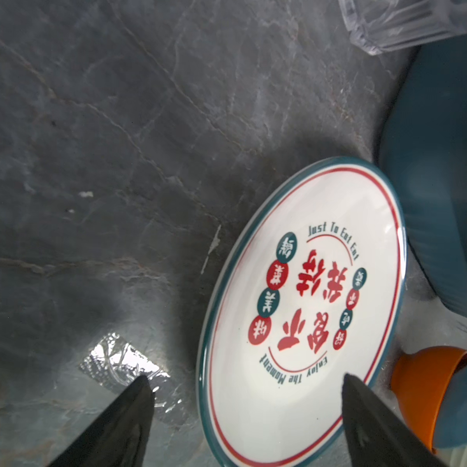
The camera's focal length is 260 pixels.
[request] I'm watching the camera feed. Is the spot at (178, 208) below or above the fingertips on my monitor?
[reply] above
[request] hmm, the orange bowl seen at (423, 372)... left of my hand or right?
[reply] right
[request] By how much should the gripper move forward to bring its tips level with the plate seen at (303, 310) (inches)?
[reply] about 3.2 inches
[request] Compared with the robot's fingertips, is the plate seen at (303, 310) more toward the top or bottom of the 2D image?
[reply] top
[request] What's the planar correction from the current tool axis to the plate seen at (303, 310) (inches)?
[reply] right 1.6 inches; down 1.5 inches
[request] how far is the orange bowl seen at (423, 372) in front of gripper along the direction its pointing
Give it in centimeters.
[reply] about 12.9 centimeters
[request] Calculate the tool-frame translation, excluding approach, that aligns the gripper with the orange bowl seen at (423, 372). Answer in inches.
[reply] right 7.6 inches; down 6.4 inches
